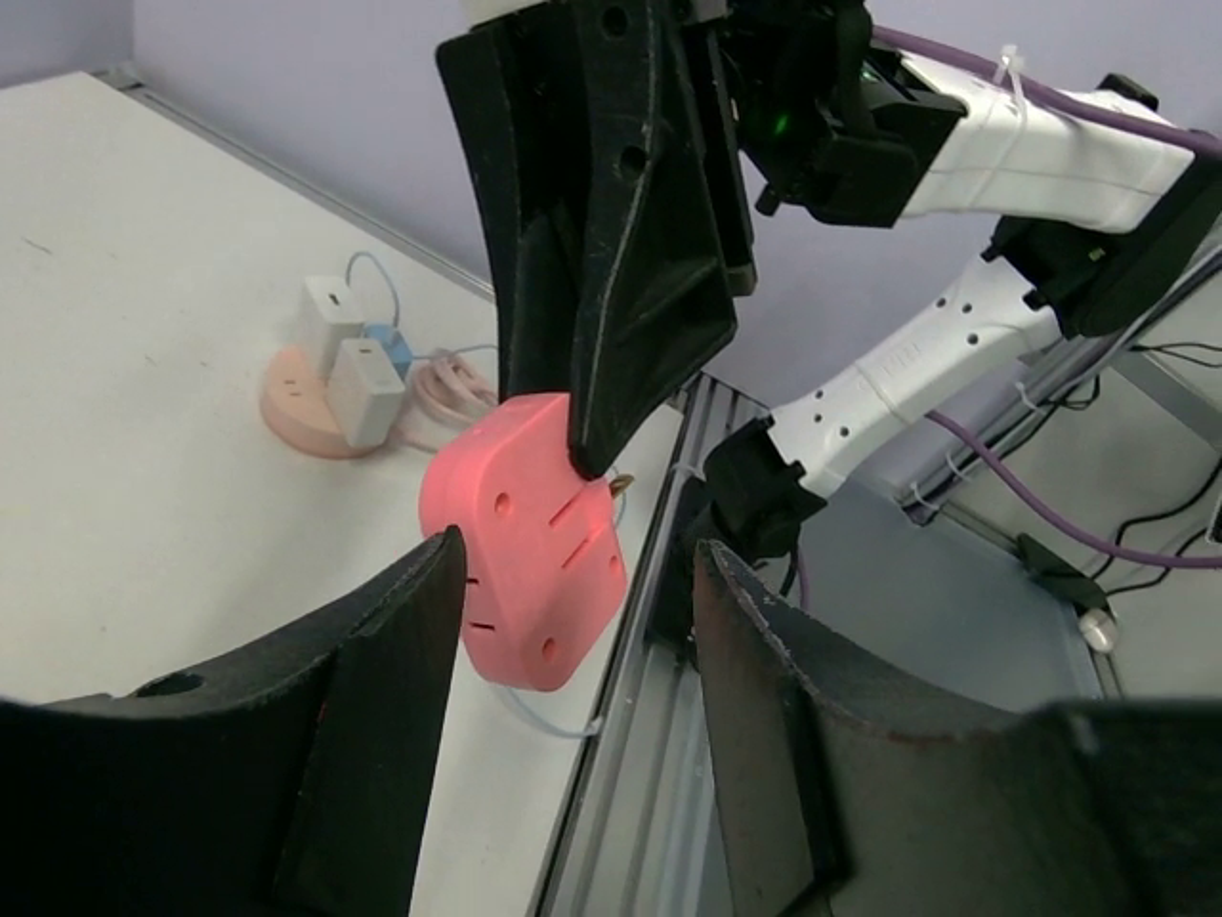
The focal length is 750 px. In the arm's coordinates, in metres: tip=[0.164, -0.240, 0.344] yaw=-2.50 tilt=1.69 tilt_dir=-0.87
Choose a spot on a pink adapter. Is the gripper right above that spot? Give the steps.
Pink adapter: pixel (545, 562)
Spot straight below the gripper: (520, 642)
Error right in the image ≈ 0.002 m
Error up in the image ≈ 0.017 m
Image right, in the arm's axes = (cos(yaw), sin(yaw)) = (cos(-2.50), sin(-2.50)) = (-0.801, -0.598)
Image up, in the arm's axes = (-sin(yaw), cos(yaw)) = (0.598, -0.801)
Move = error right × image right + error up × image up = 0.002 × (-0.801, -0.598) + 0.017 × (0.598, -0.801) = (0.009, -0.015) m
Goal = tip + move = (0.164, -0.240) + (0.009, -0.015) = (0.173, -0.255) m
Length of the move = √(0.009² + (-0.015)²) = 0.017 m
Lined up (within 0.02 m)? 0.017 < 0.02, so yes
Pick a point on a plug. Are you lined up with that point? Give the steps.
Plug: pixel (329, 319)
Spot straight below the gripper: (520, 642)
Error right in the image ≈ -0.111 m
Error up in the image ≈ 0.358 m
Image right, in the arm's axes = (cos(yaw), sin(yaw)) = (cos(-2.50), sin(-2.50)) = (-0.801, -0.598)
Image up, in the arm's axes = (-sin(yaw), cos(yaw)) = (0.598, -0.801)
Move = error right × image right + error up × image up = -0.111 × (-0.801, -0.598) + 0.358 × (0.598, -0.801) = (0.303, -0.220) m
Goal = tip + move = (0.164, -0.240) + (0.303, -0.220) = (0.467, -0.460) m
Length of the move = √(0.303² + (-0.220)²) = 0.374 m
Lined up (within 0.02 m)? 0.374 ≥ 0.02, so no
